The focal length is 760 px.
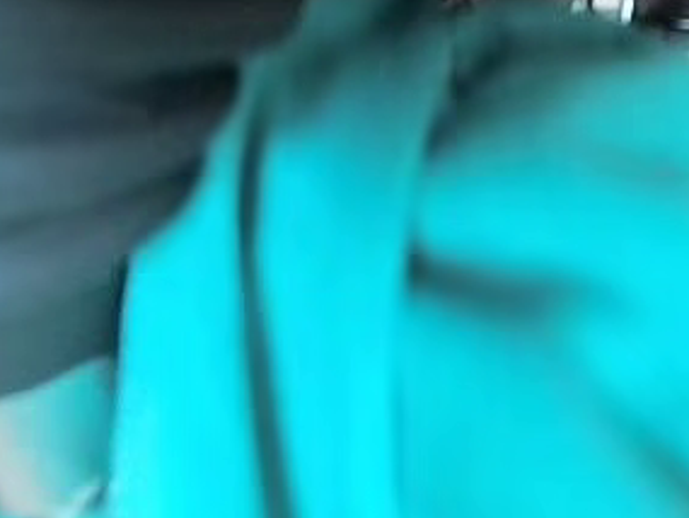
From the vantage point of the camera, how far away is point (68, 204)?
9.3 cm

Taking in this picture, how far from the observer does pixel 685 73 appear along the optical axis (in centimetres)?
12.3

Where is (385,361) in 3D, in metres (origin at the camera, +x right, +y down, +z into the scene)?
(0.006, 0.014, 0.103)

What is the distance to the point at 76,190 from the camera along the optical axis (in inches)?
3.58

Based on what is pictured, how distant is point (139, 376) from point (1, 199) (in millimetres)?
31

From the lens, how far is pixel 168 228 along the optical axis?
10.5 cm

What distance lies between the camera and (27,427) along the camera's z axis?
0.385 ft

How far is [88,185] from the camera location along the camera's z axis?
0.091 m

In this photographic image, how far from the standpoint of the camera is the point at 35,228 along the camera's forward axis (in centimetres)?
9.3

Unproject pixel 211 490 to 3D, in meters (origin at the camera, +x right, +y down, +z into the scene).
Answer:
(-0.018, 0.031, 0.101)

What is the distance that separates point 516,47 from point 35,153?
8.6cm

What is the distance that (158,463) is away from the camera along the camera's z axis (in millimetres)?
103
